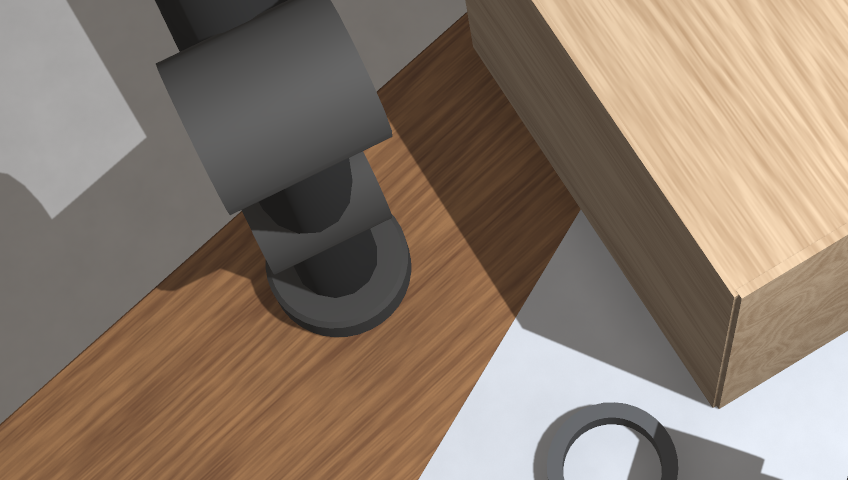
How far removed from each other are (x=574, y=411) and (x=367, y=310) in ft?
0.592

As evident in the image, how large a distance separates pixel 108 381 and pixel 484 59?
40.4 centimetres

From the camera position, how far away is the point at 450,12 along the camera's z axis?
2.370 m

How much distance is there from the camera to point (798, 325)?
1.454m

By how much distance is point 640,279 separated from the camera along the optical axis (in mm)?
1555

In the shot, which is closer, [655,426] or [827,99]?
[827,99]

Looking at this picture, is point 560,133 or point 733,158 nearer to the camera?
point 733,158

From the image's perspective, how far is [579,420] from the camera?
155.3 centimetres

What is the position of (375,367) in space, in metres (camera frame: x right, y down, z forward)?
(-0.039, 0.101, 1.606)

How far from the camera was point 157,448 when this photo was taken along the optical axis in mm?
1602

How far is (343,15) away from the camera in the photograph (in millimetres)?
2381

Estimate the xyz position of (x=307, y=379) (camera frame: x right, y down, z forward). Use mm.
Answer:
(-93, 111, 1608)

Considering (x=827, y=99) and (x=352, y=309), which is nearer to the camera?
(x=827, y=99)

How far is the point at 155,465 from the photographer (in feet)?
5.242

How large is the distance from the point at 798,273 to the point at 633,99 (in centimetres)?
15.6

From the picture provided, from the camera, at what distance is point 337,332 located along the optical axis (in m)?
1.599

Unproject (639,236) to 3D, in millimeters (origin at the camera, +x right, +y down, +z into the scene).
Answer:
(156, -3, 1462)

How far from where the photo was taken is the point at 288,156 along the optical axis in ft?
3.350

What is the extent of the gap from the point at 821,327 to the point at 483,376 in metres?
0.268

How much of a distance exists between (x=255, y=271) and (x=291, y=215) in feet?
1.145

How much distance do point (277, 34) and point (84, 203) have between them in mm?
1358
